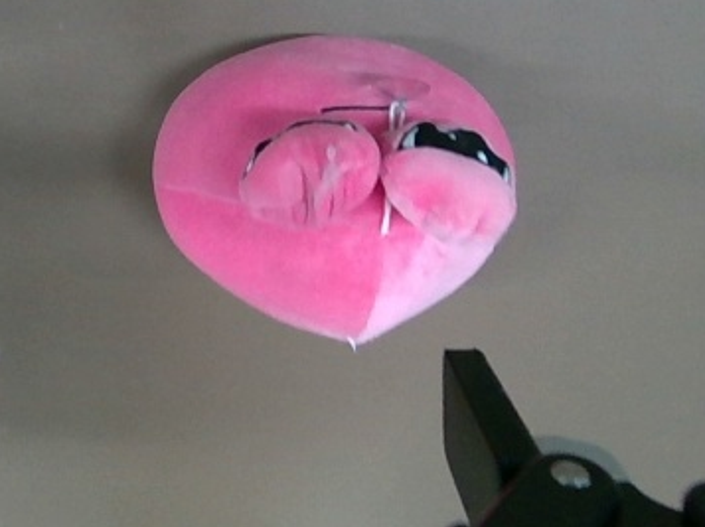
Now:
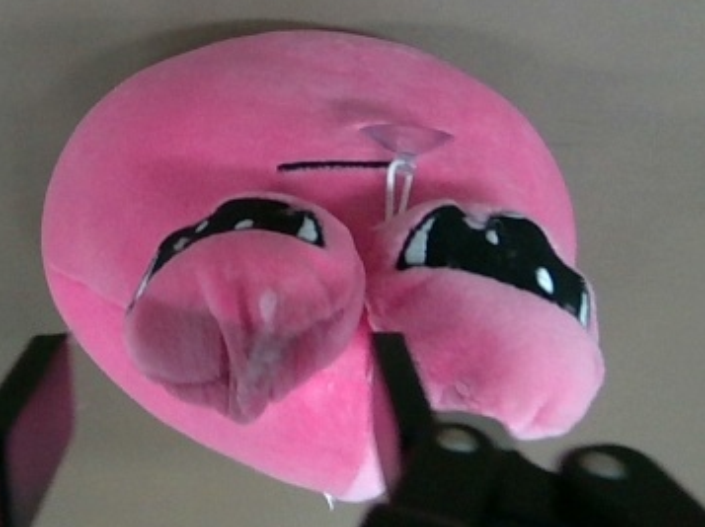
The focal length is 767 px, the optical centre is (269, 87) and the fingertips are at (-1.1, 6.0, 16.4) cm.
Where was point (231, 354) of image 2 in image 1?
[310, 182]
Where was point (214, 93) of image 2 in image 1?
[276, 69]
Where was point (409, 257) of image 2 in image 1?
[404, 144]
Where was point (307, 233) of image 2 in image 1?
[347, 127]
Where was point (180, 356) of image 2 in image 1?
[278, 192]
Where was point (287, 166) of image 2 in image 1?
[326, 109]
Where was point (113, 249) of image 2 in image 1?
[215, 164]
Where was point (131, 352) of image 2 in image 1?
[249, 194]
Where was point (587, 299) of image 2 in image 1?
[508, 171]
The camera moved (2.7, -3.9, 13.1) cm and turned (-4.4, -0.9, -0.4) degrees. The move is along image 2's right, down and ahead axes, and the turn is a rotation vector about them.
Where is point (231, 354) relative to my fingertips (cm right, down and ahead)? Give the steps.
Same point in image 1: (310, 182)
Lens distortion: small
Without the rotation = (310, 182) rotated by (4.4, 0.9, 0.4) degrees = (321, 123)
Disparity in y = 123 - 354 = -231 px
Pixels from centre = 123 - 87 = 36 px
Depth = (focal length × move down - pixels from centre × move ahead) / disparity = (767 × (-3.9) - 36 × 13.1) / (-231) = (-2991.3 - 471.6) / (-231) = -3462.9 / (-231) = 15.0 cm
Right of the camera = (x - centre x) × depth / focal length = (231 - 269) × 15.0 / 767 = -0.7 cm
Down from the camera = (y - centre y) × depth / focal length = (354 - 87) × 15.0 / 767 = 5.2 cm
Offset = (right, down, depth) - fingertips = (-0.7, 5.2, 15.0) - (-1.1, 6.0, 16.4) = (0.4, -0.8, -1.4) cm
Between the fingers? yes
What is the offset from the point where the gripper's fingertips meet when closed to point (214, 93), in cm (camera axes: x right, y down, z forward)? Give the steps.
Same point in image 1: (276, 69)
Lens distortion: small
Without the rotation = (276, 69) rotated by (4.4, 0.9, 0.4) degrees = (288, 10)
Disparity in y = 10 - 93 = -83 px
Pixels from centre = 10 - 87 = -77 px
Depth = (focal length × move down - pixels from centre × move ahead) / disparity = (767 × (-3.9) - (-77) × 13.1) / (-83) = (-2991.3 - (-1008.7)) / (-83) = -1982.6 / (-83) = 23.9 cm
Right of the camera = (x - centre x) × depth / focal length = (214 - 269) × 23.9 / 767 = -1.7 cm
Down from the camera = (y - centre y) × depth / focal length = (93 - 87) × 23.9 / 767 = 0.2 cm
Offset = (right, down, depth) - fingertips = (-1.7, 0.2, 23.9) - (-1.1, 6.0, 16.4) = (-0.6, -5.8, 7.5) cm
Between the fingers? no
